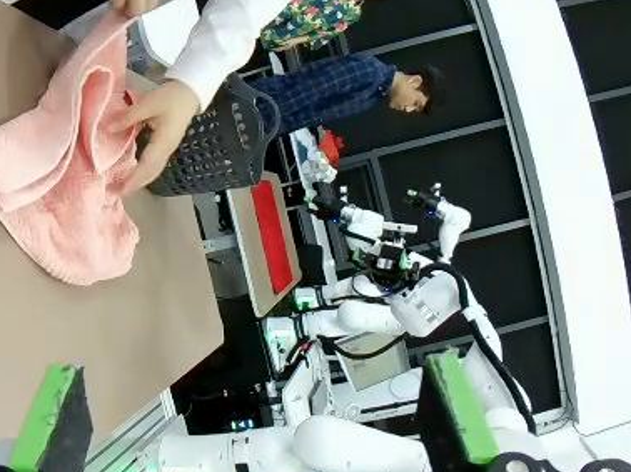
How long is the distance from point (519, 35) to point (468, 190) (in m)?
1.30

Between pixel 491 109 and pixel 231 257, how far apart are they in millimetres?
3191

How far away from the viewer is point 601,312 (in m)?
4.47

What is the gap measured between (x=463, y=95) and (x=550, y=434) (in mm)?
2862

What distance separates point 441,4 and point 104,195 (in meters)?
4.44

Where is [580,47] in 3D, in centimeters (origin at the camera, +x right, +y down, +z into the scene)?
(212.1, -145.2, 433.6)

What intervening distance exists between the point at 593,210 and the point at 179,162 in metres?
4.17

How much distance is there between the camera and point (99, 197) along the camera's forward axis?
2.585 ft

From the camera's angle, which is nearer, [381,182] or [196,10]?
[196,10]

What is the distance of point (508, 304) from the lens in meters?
4.81

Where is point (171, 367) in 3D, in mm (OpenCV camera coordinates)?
(-241, 225, 990)

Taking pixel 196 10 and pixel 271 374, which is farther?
pixel 271 374

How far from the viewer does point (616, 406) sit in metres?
4.50

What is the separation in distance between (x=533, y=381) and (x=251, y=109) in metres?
4.51

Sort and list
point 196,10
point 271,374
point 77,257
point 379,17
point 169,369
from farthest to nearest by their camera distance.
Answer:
point 379,17
point 271,374
point 196,10
point 169,369
point 77,257

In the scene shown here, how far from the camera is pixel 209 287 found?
51.46 inches

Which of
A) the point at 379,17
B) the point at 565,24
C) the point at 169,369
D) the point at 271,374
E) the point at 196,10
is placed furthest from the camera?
the point at 379,17

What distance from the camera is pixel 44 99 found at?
0.69m

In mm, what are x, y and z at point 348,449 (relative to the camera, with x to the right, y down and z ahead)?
(63, 380, 1036)

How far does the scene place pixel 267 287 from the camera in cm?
237.6

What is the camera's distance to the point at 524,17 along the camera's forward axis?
4372mm

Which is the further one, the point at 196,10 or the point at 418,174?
the point at 418,174

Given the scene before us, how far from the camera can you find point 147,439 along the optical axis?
113.2 cm
